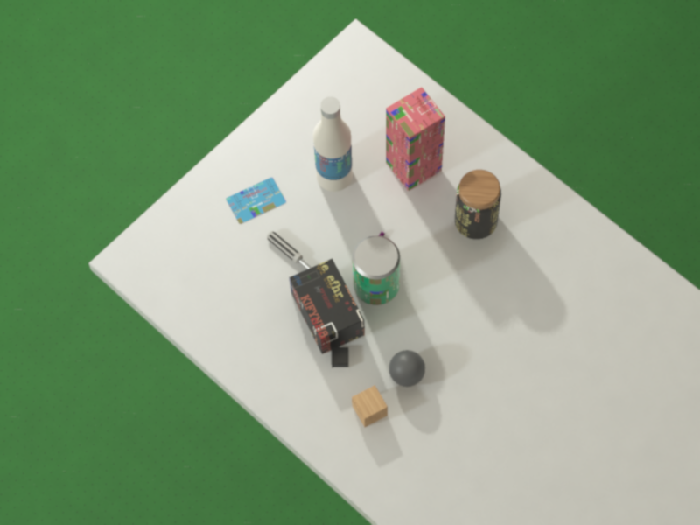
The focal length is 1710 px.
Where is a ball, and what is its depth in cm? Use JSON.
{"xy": [407, 368], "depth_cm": 261.4}
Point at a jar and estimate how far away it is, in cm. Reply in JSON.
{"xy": [478, 204], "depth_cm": 265.3}
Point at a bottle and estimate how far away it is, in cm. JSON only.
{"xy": [332, 148], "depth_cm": 267.4}
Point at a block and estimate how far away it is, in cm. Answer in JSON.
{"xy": [339, 357], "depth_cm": 266.6}
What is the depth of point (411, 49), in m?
3.73
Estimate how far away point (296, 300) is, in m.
2.71
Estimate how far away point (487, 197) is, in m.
2.66
